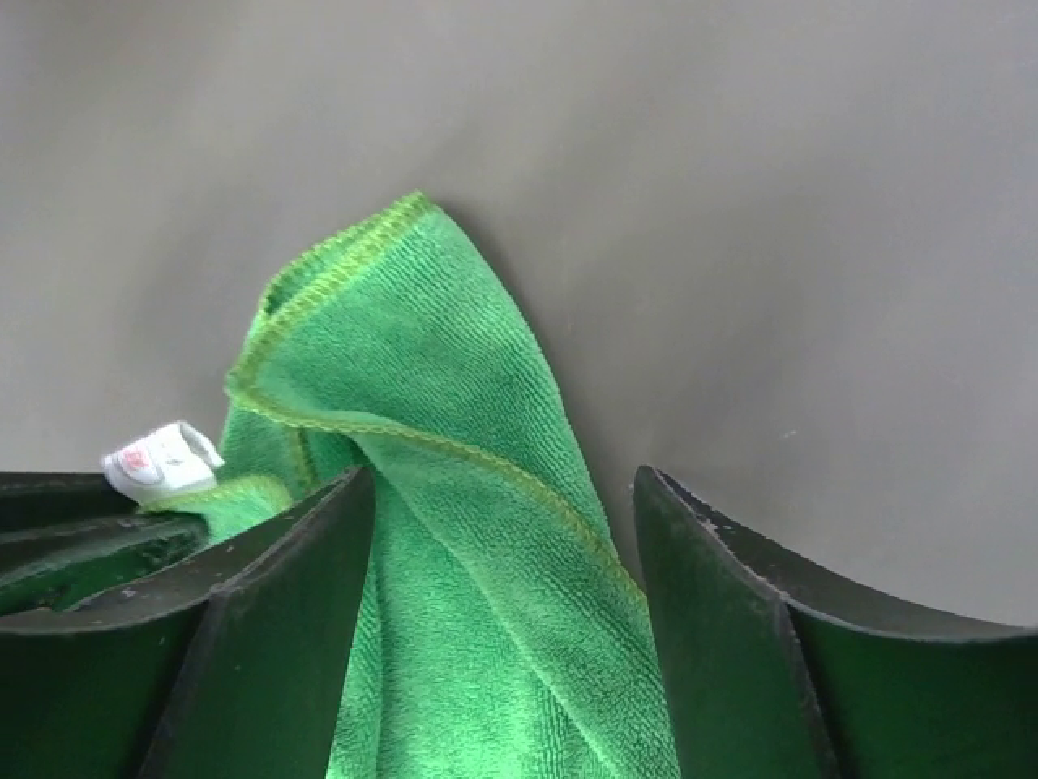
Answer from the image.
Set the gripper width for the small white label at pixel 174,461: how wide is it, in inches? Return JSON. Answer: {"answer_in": 0.6}
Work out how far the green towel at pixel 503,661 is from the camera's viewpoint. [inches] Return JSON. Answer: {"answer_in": 6.4}
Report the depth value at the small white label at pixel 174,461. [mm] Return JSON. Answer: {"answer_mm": 158}
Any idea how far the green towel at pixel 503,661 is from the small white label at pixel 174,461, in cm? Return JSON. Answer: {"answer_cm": 9.7}
